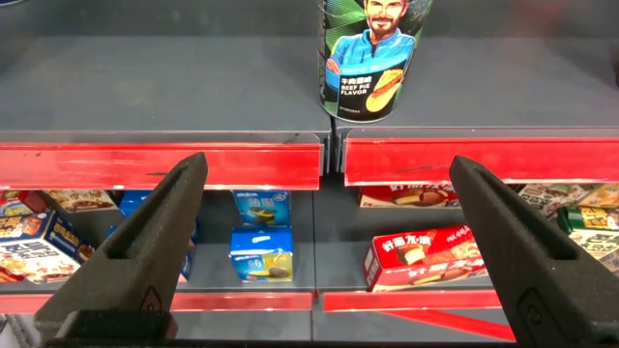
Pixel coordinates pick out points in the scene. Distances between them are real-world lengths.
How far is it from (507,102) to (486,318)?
74.5cm

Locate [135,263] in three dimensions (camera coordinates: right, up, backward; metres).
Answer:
(-0.041, -0.022, -0.075)

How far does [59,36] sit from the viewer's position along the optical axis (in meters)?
0.32

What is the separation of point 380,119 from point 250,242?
0.31 meters

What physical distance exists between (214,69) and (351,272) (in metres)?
0.44

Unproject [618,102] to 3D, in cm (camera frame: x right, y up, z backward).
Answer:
(27.3, 6.2, -27.6)

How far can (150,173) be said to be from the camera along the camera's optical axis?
0.25 meters

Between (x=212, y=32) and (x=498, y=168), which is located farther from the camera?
(x=212, y=32)

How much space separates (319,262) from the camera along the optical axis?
1.955 feet

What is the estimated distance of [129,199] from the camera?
54.0 cm

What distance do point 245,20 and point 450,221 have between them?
541 mm

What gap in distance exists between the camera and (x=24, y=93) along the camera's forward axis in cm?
27.3

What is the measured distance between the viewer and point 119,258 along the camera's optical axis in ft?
0.26

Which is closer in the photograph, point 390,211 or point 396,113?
point 396,113

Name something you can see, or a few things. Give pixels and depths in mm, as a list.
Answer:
- green-printed can (372, 57): 219 mm

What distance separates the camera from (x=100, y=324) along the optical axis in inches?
2.39

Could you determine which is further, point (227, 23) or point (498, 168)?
point (227, 23)

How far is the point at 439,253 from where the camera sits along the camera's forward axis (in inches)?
20.12
